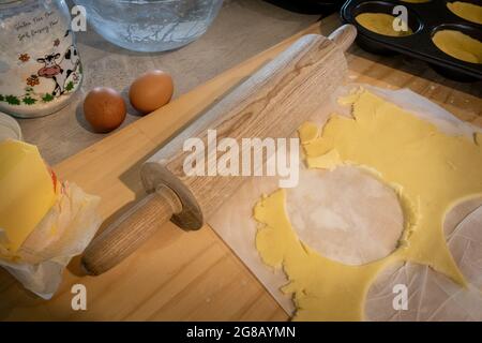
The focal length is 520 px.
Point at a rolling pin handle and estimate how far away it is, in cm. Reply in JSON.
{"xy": [130, 230], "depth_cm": 41.1}
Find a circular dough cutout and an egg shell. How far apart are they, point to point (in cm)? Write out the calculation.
Circular dough cutout: pixel (345, 214), depth ~ 47.1 cm
Egg shell: pixel (151, 91), depth ~ 53.4 cm
Offset across the image ~ 22.2 cm
Depth offset = 53.4 - 47.1 = 6.3 cm
Straight-line distance = sqrt(offset across the image**2 + depth offset**2) = sqrt(22.2**2 + 6.3**2) = 23.1 cm
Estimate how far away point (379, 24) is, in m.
0.65
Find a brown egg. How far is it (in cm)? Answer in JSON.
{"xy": [104, 109], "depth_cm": 51.2}
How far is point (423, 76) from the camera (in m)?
0.61
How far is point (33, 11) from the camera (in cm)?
48.4
